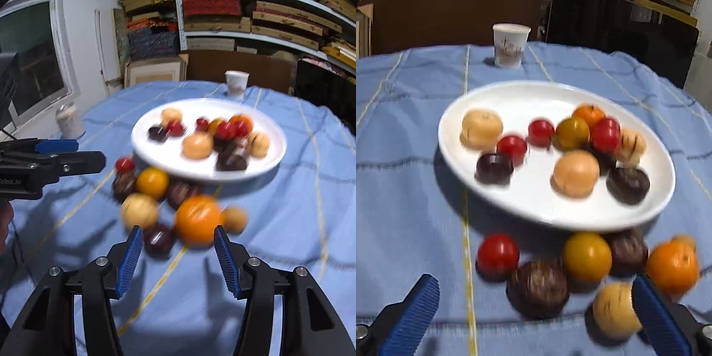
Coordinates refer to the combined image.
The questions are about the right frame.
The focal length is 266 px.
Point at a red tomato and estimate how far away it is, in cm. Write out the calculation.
Position in the image: (498, 255)
Edge pixels: (477, 254), (519, 261)
Apparent size = sqrt((519 - 477)**2 + (261 - 254)**2) = 43 px
Real size ~ 2.9 cm
Distance from the camera = focal length * real size / apparent size = 266 * 2.9 / 43 = 17.9 cm
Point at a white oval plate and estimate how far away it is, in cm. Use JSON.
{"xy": [491, 100], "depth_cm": 31.7}
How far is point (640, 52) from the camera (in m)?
1.248
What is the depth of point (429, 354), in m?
0.143
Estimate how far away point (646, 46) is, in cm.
122.6
